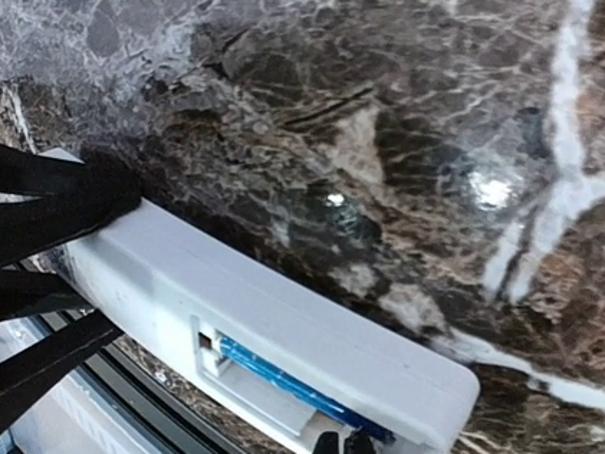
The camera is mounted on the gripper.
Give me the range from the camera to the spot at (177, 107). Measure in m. 0.116
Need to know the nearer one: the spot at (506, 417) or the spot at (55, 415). spot at (506, 417)
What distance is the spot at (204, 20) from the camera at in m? 0.101
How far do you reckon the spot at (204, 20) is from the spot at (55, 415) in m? 0.334
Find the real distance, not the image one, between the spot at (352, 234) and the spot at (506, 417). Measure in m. 0.052
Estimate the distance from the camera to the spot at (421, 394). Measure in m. 0.085
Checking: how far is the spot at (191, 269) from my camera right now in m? 0.109
